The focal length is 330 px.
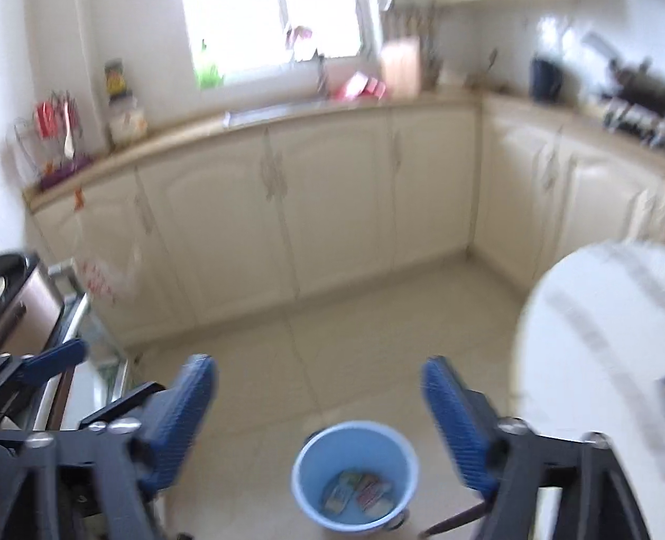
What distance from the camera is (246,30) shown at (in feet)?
4.113

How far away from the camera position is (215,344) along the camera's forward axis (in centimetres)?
123.3

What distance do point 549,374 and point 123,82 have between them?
161.1 cm

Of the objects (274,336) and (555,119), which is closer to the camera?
(555,119)

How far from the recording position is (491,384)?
3.136ft

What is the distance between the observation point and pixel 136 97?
1146 mm

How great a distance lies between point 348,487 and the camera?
66.8cm

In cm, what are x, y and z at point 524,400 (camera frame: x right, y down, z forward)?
(13.9, 9.3, 19.2)

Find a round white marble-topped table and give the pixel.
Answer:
(627, 351)

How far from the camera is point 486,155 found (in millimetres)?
1189

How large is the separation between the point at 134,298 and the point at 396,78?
1413 mm

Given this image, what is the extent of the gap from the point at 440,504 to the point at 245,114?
142.8 cm

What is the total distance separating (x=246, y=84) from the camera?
1.307 m

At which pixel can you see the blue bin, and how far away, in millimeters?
[354, 477], 688 millimeters

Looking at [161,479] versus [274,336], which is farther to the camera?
[274,336]

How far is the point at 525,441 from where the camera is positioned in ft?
0.232

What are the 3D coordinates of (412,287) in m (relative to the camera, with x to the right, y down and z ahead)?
(0.355, 0.078, 1.427)

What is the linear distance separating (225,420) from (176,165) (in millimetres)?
830

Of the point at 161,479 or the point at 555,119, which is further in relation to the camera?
the point at 555,119
